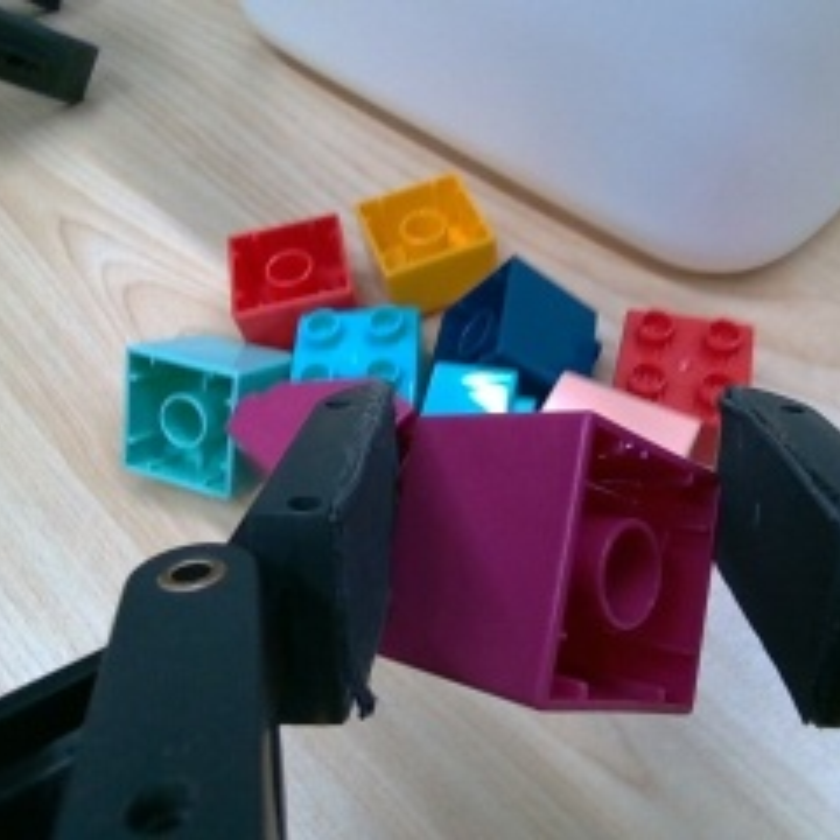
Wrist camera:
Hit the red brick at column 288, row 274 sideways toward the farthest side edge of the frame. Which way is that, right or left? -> right
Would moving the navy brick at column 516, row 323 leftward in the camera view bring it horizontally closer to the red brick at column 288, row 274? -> yes
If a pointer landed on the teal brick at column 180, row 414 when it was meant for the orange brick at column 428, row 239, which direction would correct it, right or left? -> right
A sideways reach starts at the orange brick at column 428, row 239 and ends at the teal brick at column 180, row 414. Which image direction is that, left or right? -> left
